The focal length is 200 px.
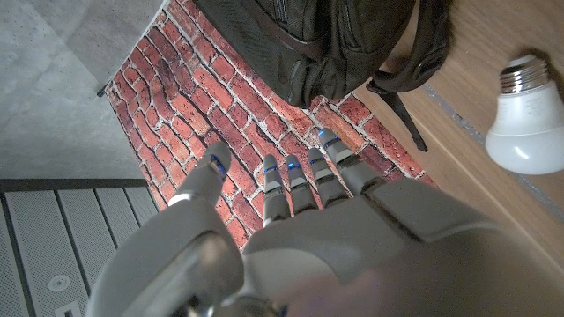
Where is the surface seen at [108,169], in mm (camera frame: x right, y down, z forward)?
(-1201, 39, 1396)

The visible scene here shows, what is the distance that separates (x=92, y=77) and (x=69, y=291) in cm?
97.1

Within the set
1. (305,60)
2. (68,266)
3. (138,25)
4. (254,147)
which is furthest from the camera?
(68,266)

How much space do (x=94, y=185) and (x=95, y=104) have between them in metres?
0.63

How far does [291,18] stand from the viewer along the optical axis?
188mm

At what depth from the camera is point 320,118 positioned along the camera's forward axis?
62.8 centimetres

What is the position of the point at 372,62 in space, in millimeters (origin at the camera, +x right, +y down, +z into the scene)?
(92, -90, 191)

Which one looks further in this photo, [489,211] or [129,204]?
[129,204]

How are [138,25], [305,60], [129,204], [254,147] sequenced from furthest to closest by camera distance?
[129,204]
[138,25]
[254,147]
[305,60]

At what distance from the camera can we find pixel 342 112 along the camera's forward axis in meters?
0.61

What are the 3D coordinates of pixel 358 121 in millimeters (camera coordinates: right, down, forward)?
(243, -115, 592)

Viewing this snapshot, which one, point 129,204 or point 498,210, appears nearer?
point 498,210

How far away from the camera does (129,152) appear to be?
1.41 m

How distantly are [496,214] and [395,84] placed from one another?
1.038 feet

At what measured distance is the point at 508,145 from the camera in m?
0.18

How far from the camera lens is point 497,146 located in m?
0.19

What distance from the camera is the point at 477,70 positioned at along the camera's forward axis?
21.9 cm

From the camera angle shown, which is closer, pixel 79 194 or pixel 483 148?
pixel 483 148

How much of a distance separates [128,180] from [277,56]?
1.79 metres

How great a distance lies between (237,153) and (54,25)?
821 mm

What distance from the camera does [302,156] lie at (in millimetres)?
633

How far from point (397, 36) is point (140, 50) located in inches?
44.86

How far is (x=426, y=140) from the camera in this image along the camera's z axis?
409 millimetres
